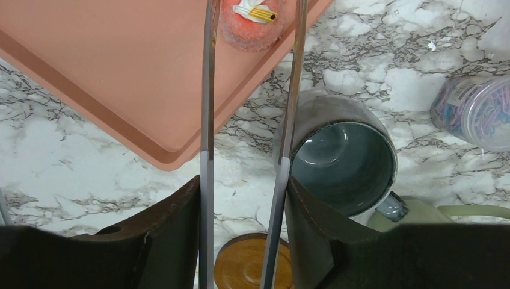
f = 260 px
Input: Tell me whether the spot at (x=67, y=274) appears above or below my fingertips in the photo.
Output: below
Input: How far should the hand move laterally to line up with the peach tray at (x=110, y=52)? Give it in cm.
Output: left: 12.3
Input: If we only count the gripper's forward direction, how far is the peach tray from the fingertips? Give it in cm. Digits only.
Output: 13.3
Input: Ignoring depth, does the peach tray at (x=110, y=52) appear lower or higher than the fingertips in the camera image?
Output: higher
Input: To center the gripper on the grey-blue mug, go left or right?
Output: right
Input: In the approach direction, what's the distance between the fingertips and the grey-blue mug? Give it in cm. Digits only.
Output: 8.0
